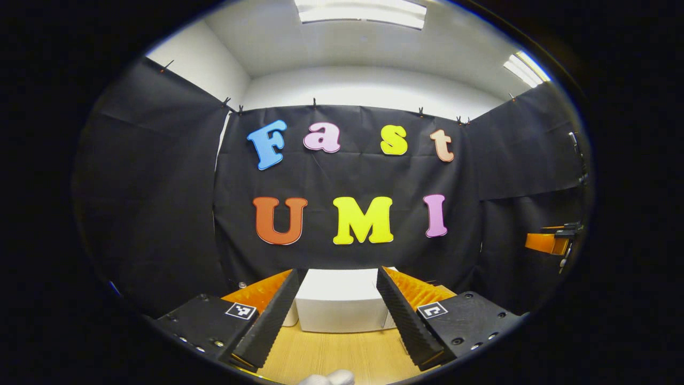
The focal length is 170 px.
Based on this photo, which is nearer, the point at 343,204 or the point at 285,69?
the point at 343,204

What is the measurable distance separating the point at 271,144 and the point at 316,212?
51.3cm

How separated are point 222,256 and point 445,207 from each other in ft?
4.462

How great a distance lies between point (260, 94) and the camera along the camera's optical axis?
1.132 meters

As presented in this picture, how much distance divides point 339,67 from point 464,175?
1539 mm

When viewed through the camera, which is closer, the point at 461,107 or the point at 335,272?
the point at 335,272

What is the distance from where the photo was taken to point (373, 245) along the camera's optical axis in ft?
2.874

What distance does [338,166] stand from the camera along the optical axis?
3.038 feet

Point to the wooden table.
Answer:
(342, 355)

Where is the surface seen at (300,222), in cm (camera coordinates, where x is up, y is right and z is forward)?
(-16.2, -20.5, 85.8)

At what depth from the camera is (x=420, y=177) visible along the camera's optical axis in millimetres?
951

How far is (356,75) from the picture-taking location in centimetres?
117.8

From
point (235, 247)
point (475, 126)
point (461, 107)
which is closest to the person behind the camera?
point (235, 247)

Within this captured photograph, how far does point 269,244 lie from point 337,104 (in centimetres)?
109.2

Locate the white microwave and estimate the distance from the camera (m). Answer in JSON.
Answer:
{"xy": [336, 305], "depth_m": 0.409}

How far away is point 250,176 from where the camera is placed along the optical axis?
862mm

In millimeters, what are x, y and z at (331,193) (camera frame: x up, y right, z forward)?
(5, -48, 903)

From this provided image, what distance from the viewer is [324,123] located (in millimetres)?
955

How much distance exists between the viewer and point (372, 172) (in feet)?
3.068
